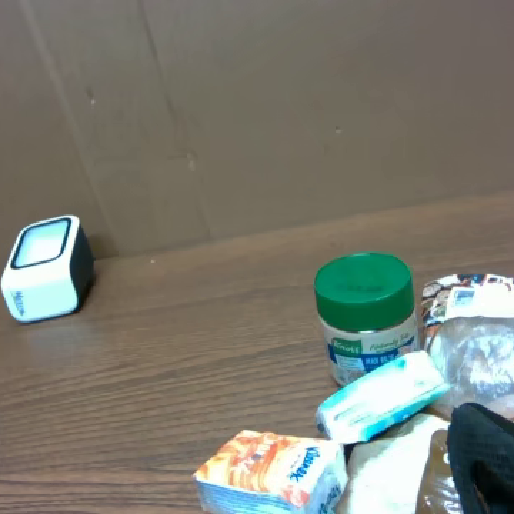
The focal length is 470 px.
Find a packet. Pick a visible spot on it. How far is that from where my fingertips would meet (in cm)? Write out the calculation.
Where the fingertips would meet: at (227, 425), depth ~ 9.5 cm
Packet: at (271, 473), depth ~ 24.3 cm
Forward = object depth - fingertip depth = 24.3 - 9.5 = 14.8 cm
Right of the fingertips ~ 2.3 cm
Down from the fingertips ~ 8.0 cm
Straight-line distance = sqrt(forward**2 + right**2 + down**2) = sqrt(14.8**2 + 2.3**2 + 8.0**2) = 17.0 cm
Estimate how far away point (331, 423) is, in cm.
26.7
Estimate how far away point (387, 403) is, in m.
0.26
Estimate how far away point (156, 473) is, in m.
0.32
